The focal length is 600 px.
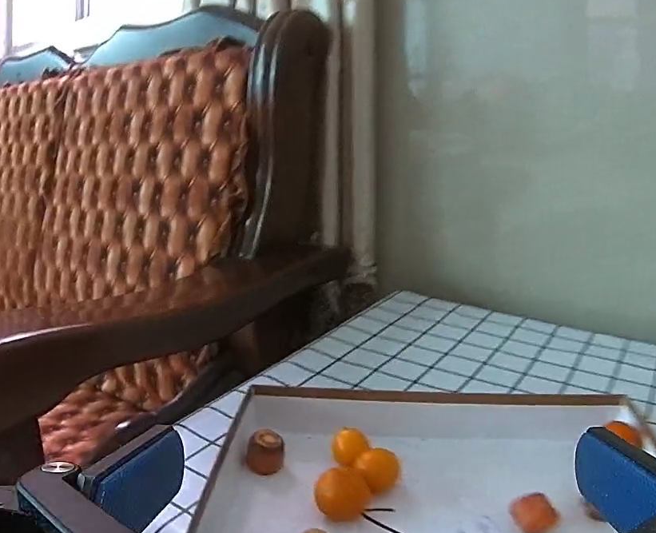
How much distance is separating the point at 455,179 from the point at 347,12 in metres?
0.281

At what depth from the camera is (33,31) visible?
5.062 feet

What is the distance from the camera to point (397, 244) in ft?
2.902

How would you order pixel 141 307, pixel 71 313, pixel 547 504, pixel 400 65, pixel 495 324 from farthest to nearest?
1. pixel 400 65
2. pixel 495 324
3. pixel 141 307
4. pixel 71 313
5. pixel 547 504

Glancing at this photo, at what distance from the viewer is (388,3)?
2.641 ft

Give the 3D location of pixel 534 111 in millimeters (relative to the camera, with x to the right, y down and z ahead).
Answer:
(264, -203, 724)

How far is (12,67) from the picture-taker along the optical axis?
3.971ft

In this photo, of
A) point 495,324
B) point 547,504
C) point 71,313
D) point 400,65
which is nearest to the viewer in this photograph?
point 547,504

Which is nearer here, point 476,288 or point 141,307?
point 141,307

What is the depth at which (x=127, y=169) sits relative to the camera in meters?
0.877

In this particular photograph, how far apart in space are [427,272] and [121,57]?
639 millimetres

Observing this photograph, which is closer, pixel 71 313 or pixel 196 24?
pixel 71 313

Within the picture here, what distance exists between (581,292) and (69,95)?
3.031 ft

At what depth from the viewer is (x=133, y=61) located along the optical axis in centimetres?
92.9

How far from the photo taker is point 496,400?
1.574ft

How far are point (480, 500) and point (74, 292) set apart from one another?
75.4 centimetres

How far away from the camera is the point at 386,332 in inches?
28.16

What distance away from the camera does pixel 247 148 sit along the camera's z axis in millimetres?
767

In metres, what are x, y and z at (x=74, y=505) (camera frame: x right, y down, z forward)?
(-0.040, 0.037, 0.082)

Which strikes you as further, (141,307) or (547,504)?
(141,307)

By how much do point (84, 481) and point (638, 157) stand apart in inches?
28.53

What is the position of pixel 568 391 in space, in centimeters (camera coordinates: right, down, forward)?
(24.5, 12.7, 56.8)

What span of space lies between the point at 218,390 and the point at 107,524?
0.681m
